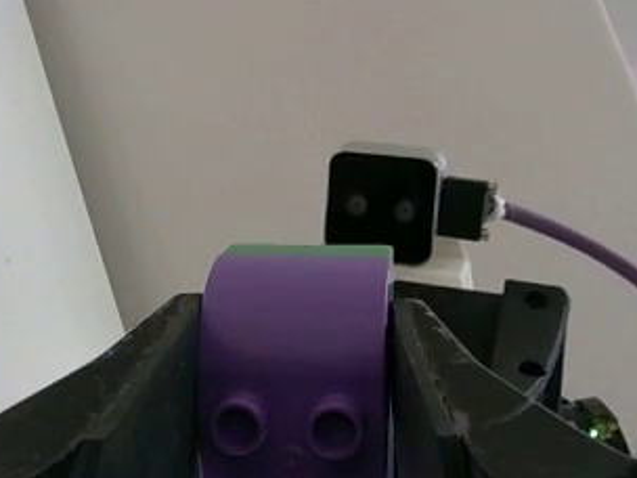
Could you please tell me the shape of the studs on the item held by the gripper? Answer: Round, hollow cylinders
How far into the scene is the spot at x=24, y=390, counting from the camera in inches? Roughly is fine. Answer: 23
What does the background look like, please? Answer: A plain, pale greyish-beige surface
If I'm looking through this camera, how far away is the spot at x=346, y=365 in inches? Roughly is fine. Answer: 5
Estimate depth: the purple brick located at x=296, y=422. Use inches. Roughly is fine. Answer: 5
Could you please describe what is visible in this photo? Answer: A purple toy brick with two round, hollow studs is held between dark gripper fingers. Behind it is a small device with a black front and two lens-like circles, with a purple cable plugged into its side. The background is plain and pale, with a white area on the left.
